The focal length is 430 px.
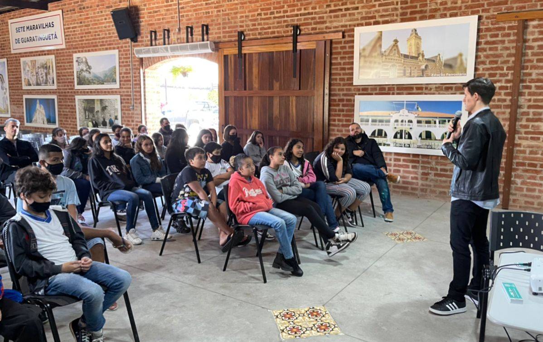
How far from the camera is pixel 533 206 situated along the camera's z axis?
233 inches

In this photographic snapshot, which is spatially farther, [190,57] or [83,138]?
[190,57]

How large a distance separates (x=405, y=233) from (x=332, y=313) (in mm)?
2191

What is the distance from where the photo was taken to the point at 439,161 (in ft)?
21.3

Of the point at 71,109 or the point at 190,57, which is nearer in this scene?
the point at 190,57

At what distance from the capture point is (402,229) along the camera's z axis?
5145 mm

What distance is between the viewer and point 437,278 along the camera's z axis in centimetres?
372

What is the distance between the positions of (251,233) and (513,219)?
269 centimetres

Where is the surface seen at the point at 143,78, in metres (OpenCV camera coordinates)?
(-2.86, -2.07, 9.62)

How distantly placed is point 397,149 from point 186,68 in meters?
7.68

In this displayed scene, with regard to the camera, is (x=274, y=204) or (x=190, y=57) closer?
(x=274, y=204)

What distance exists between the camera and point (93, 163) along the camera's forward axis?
4.89 m

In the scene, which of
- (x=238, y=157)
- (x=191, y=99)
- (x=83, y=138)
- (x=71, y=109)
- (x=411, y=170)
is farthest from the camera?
(x=191, y=99)

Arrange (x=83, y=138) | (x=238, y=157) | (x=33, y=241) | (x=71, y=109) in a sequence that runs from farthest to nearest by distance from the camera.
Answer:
(x=71, y=109) > (x=83, y=138) > (x=238, y=157) > (x=33, y=241)

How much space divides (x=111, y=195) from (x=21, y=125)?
921 centimetres

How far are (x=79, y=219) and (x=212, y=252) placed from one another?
2.11 metres

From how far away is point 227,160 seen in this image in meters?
6.59

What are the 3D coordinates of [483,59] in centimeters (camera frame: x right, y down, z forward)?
(295, -155, 599)

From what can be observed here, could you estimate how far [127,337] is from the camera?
2777mm

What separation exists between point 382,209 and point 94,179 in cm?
359

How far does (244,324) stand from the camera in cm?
292

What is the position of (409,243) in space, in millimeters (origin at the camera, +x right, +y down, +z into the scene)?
(1489, 780, 4633)

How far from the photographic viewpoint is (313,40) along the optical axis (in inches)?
287
